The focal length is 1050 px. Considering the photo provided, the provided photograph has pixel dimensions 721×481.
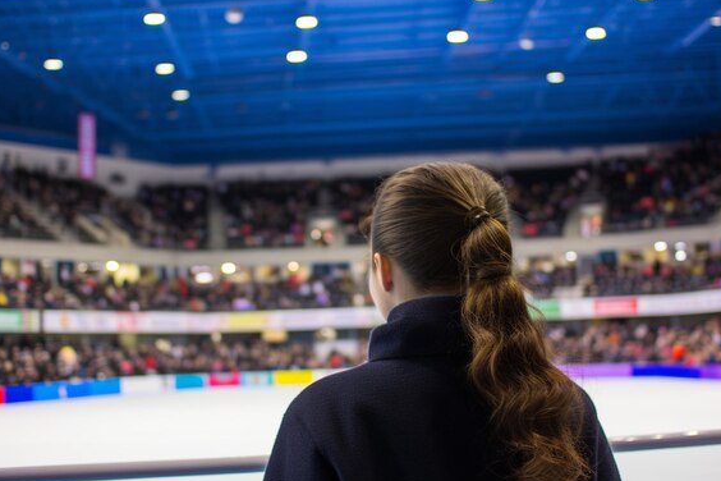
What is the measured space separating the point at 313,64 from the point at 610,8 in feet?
30.0

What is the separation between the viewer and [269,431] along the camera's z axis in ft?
53.2

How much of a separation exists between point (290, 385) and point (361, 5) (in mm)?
16104

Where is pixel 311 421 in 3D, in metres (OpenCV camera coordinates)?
(-0.08, 0.29, 1.67)

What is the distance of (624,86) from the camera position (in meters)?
36.0

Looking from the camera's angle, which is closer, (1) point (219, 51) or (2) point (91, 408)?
(2) point (91, 408)

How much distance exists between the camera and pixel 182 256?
45270 millimetres

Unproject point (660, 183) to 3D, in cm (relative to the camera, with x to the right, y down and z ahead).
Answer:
(1279, -243, 4481)

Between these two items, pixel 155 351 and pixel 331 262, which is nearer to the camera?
pixel 155 351

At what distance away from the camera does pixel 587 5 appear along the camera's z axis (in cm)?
2589

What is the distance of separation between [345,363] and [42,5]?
794 inches

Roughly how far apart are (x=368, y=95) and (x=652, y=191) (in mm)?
15581

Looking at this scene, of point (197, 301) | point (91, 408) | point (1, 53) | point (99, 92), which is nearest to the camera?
point (91, 408)

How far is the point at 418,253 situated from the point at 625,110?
130 ft

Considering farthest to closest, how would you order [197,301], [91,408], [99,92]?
[197,301], [99,92], [91,408]

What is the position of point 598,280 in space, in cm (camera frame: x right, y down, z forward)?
(959, 162, 4233)

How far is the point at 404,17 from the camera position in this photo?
26.6 meters

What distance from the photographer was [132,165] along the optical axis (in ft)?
149

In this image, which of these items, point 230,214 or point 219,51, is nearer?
point 219,51

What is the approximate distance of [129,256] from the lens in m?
42.5

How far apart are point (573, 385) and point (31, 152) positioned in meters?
40.8

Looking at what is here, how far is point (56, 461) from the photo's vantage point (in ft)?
41.6

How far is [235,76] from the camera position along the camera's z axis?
108ft
